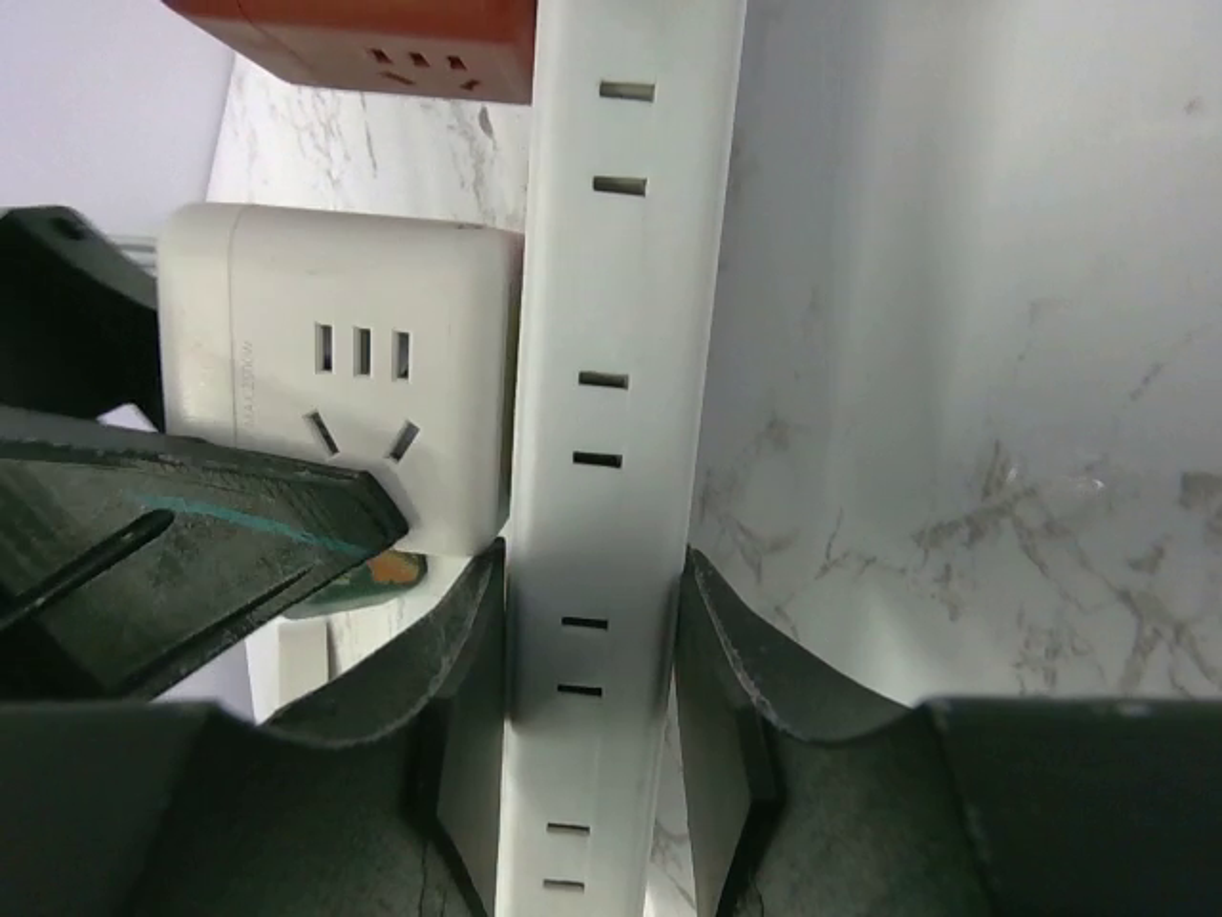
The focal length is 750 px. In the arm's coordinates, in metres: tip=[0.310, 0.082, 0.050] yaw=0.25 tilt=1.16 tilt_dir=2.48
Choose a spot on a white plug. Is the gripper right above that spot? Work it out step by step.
White plug: pixel (340, 339)
Spot straight below the gripper: (747, 543)
Error right in the picture ~ 0.001 m
Error up in the picture ~ 0.042 m
Picture right, in the arm's axes = (cos(yaw), sin(yaw)) = (cos(0.25), sin(0.25)) = (0.969, 0.247)
Picture up, in the arm's axes = (-sin(yaw), cos(yaw)) = (-0.247, 0.969)
Move = error right * picture right + error up * picture up = 0.001 * (0.969, 0.247) + 0.042 * (-0.247, 0.969) = (-0.009, 0.041) m
Target = tip + move = (0.310, 0.082) + (-0.009, 0.041) = (0.301, 0.123) m
Length of the move = sqrt((-0.009)**2 + 0.041**2) = 0.042 m
Lined up (within 0.02 m)? 0.042 >= 0.02, so no
